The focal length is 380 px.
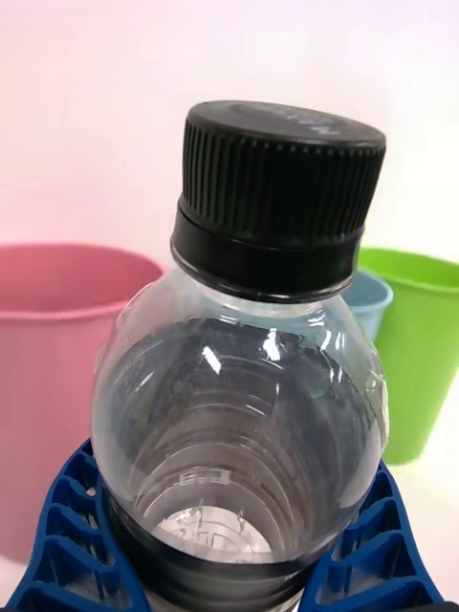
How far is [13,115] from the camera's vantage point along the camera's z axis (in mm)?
303

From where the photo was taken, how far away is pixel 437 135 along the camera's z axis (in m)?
0.48

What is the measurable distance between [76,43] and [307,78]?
223 mm

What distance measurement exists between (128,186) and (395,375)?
0.33 metres

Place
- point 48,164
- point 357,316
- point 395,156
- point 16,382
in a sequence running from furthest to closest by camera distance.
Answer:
point 395,156 > point 48,164 > point 357,316 > point 16,382

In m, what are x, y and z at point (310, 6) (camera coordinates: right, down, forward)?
(0.079, -0.292, 0.360)

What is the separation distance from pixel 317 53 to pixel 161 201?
221 mm

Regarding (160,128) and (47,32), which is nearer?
(47,32)

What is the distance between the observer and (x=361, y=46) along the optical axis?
39.5 cm

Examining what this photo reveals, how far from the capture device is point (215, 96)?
0.36 m

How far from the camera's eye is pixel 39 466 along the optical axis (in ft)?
0.84

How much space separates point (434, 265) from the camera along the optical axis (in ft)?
1.55

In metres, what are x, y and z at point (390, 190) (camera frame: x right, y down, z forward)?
(0.213, -0.154, 0.489)

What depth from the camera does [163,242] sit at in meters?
0.40

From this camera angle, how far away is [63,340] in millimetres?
222

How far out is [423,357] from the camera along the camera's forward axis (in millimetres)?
382

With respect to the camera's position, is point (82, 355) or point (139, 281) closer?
point (82, 355)

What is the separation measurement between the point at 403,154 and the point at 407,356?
0.26m

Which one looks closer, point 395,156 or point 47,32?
point 47,32

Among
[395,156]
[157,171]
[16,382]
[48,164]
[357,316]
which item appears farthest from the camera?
[395,156]

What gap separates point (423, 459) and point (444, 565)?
0.14 meters

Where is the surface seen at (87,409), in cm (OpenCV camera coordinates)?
(-9.4, 6.8, 25.1)

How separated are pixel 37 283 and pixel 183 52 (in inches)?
9.69
